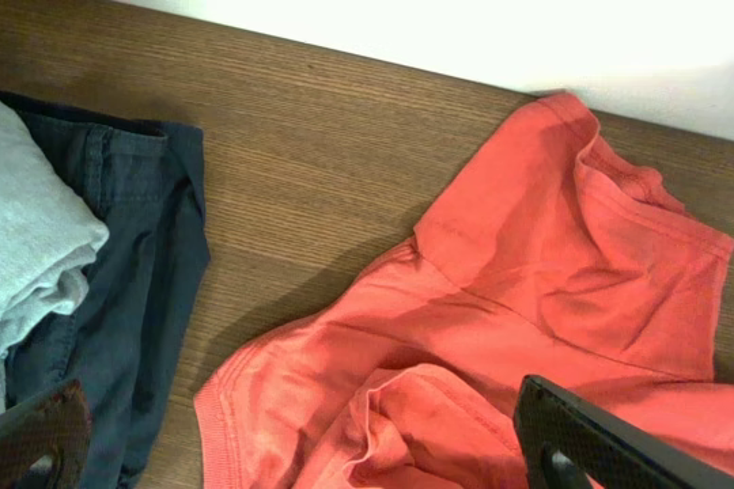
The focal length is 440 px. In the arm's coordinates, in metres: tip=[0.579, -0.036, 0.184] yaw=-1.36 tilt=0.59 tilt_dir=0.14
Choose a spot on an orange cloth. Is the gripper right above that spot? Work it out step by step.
Orange cloth: at (553, 277)
Where the gripper would land: (290, 339)
Gap right in the picture ≈ 0.171 m
Gap up in the picture ≈ 0.039 m
Picture right, in the arm's axes = (cos(yaw), sin(yaw)) = (cos(-1.36), sin(-1.36)) = (0.209, -0.978)
Picture up, in the arm's axes = (-sin(yaw), cos(yaw)) = (0.978, 0.209)
Move = gap right × picture right + gap up × picture up = 0.171 × (0.209, -0.978) + 0.039 × (0.978, 0.209) = (0.074, -0.159) m
New position = tip + move = (0.579, -0.036) + (0.074, -0.159) = (0.653, -0.195) m
Distance to move = √(0.074² + (-0.159)²) = 0.175 m
Lined up (within 0.02 m)? 0.175 ≥ 0.02, so no
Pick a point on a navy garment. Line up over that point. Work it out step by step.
Navy garment: at (128, 162)
Where the gripper would land: (290, 339)
Gap right in the picture ≈ -0.090 m
Gap up in the picture ≈ 0.096 m
Picture right, in the arm's axes = (cos(yaw), sin(yaw)) = (cos(-1.36), sin(-1.36)) = (0.209, -0.978)
Picture up, in the arm's axes = (-sin(yaw), cos(yaw)) = (0.978, 0.209)
Move = gap right × picture right + gap up × picture up = -0.090 × (0.209, -0.978) + 0.096 × (0.978, 0.209) = (0.075, 0.108) m
New position = tip + move = (0.579, -0.036) + (0.075, 0.108) = (0.654, 0.072) m
Distance to move = √(0.075² + 0.108²) = 0.131 m
Lined up to begin with (within 0.02 m)? 0.131 ≥ 0.02, so no
